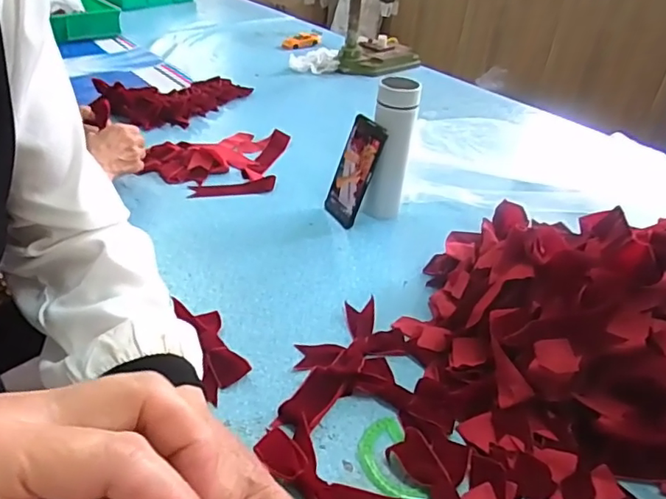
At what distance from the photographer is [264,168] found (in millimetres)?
1042

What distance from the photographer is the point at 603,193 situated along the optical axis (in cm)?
99.8

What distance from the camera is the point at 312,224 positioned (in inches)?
35.09

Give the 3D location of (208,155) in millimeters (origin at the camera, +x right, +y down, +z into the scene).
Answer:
(-235, -178, 1025)

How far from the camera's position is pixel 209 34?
5.987 feet

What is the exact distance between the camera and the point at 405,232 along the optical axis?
888mm

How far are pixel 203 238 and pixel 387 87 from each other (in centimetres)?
35.9

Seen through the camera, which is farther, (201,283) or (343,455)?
(201,283)

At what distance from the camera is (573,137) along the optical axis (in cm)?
110.1

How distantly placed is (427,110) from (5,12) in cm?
118.3

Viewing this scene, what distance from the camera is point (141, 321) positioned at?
1.058 feet

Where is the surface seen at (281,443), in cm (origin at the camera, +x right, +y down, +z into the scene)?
(-5.0, 18.8, 52.7)

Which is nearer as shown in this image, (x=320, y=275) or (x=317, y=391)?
(x=317, y=391)

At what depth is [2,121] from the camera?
31.7cm

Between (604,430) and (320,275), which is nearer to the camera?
(604,430)

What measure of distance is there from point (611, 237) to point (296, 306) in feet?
1.23

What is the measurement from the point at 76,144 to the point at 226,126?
0.90 meters

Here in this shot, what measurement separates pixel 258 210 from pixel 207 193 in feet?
0.35

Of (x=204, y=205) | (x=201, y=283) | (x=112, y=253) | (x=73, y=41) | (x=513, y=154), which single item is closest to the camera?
(x=112, y=253)

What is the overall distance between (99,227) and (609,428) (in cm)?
50.2

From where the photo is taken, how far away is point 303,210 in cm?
92.4

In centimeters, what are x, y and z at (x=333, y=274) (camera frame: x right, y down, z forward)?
(0.0, 3.6, 78.2)

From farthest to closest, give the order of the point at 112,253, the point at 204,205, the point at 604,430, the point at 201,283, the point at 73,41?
the point at 73,41, the point at 204,205, the point at 201,283, the point at 604,430, the point at 112,253
